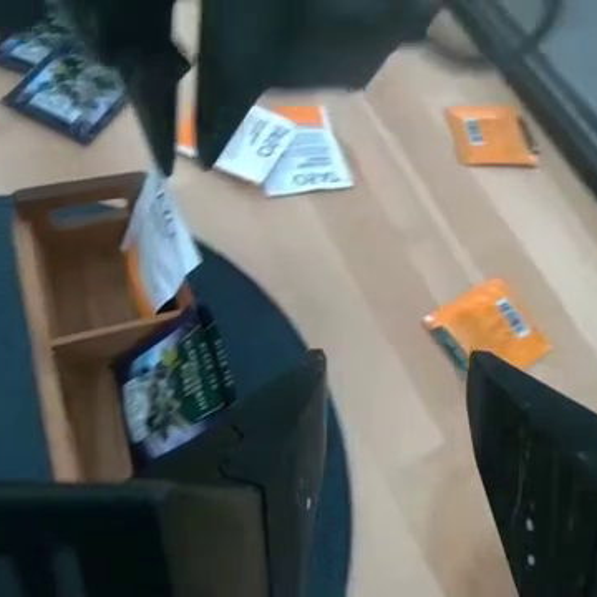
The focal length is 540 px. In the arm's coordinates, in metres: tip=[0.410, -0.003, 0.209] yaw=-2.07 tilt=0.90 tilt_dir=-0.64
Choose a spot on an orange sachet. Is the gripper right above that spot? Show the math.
Orange sachet: pixel (480, 322)
Spot straight below the gripper: (293, 531)
Offset right in the image: about 0.122 m
Offset up in the image: about 0.139 m
Image right, in the arm's axes = (cos(yaw), sin(yaw)) = (cos(-2.07), sin(-2.07)) = (-0.479, -0.878)
Image up, in the arm's axes = (-sin(yaw), cos(yaw)) = (0.878, -0.479)
Move = offset right * image right + offset up * image up = 0.122 * (-0.479, -0.878) + 0.139 * (0.878, -0.479) = (0.064, -0.174) m
New position = tip + move = (0.410, -0.003) + (0.064, -0.174) = (0.474, -0.177) m
Length of the move = sqrt(0.064^2 + (-0.174)^2) = 0.185 m
Lined up (within 0.02 m)? 0.185 >= 0.02, so no
